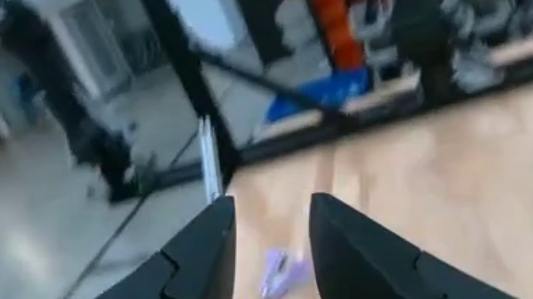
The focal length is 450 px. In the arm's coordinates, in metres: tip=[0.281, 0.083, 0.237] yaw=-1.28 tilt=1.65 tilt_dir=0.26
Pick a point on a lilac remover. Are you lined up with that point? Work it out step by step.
Lilac remover: at (280, 276)
Going straight down, the gripper lands: below the picture
Error right in the picture ≈ -0.052 m
Error up in the picture ≈ 0.303 m
Picture right, in the arm's axes = (cos(yaw), sin(yaw)) = (cos(-1.28), sin(-1.28)) = (0.287, -0.958)
Picture up, in the arm's axes = (-sin(yaw), cos(yaw)) = (0.958, 0.287)
Move = error right · picture right + error up · picture up = -0.052 · (0.287, -0.958) + 0.303 · (0.958, 0.287) = (0.275, 0.137) m
Target = tip + move = (0.281, 0.083) + (0.275, 0.137) = (0.556, 0.220) m
Distance to move = √(0.275² + 0.137²) = 0.307 m
Lined up (within 0.02 m)? 0.307 ≥ 0.02, so no
